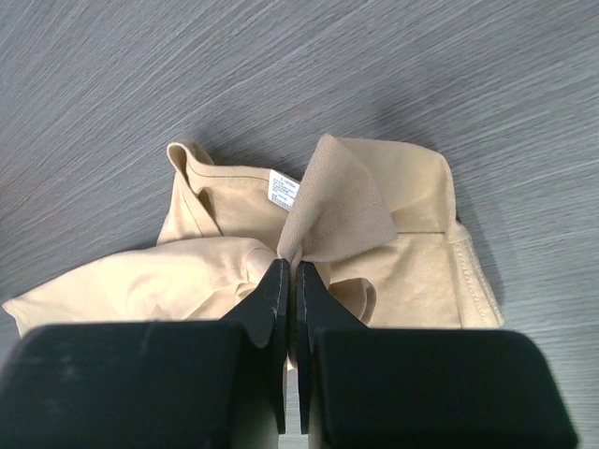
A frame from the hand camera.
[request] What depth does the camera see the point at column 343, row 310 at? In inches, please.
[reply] About 3.6 in
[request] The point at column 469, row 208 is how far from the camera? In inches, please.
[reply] About 8.6 in
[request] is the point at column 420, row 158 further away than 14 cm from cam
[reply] Yes
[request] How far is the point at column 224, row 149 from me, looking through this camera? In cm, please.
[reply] About 28.2 cm
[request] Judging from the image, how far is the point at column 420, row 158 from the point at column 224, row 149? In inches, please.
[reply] About 5.9 in
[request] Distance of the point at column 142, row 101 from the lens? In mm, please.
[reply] About 304 mm
